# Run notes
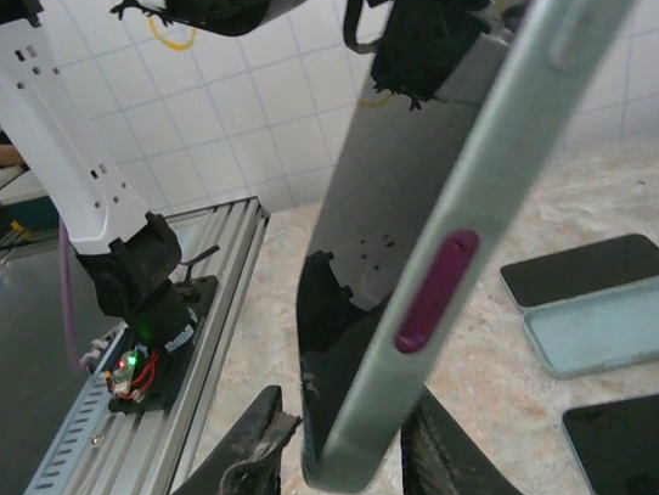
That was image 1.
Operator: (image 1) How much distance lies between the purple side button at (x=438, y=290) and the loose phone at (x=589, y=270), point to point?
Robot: 44.9 cm
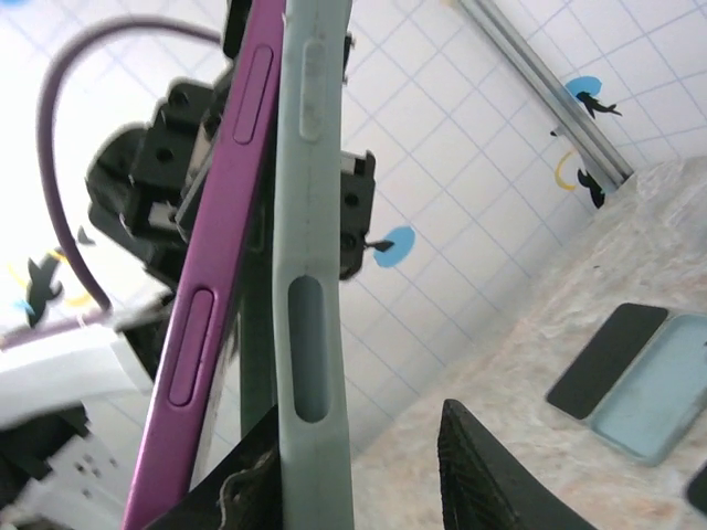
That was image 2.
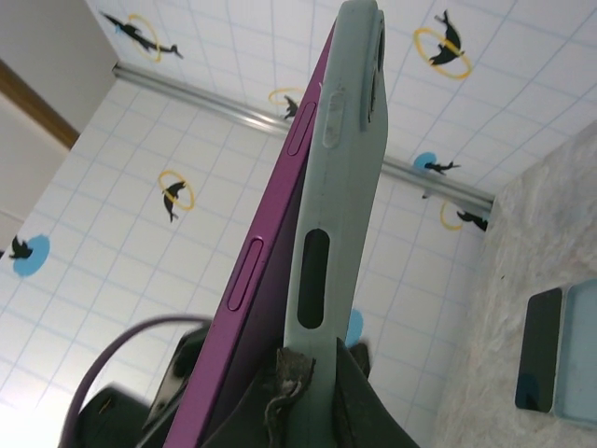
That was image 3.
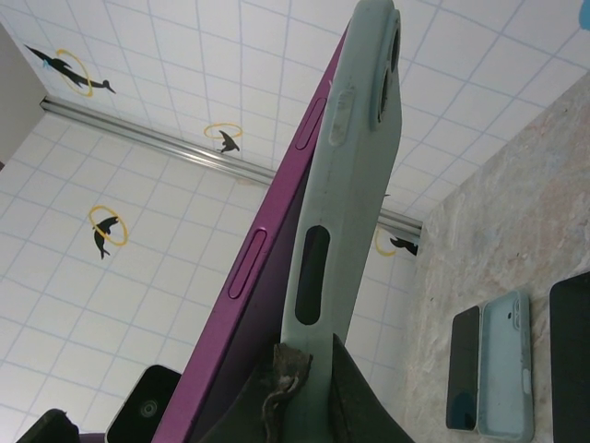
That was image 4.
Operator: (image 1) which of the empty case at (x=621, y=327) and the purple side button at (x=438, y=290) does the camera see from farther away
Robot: The empty case
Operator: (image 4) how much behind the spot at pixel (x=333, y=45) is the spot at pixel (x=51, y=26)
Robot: 13.8 cm
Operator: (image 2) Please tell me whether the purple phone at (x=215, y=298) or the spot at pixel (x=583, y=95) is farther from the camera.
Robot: The spot at pixel (x=583, y=95)
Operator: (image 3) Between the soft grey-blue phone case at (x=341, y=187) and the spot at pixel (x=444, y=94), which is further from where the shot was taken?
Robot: The spot at pixel (x=444, y=94)
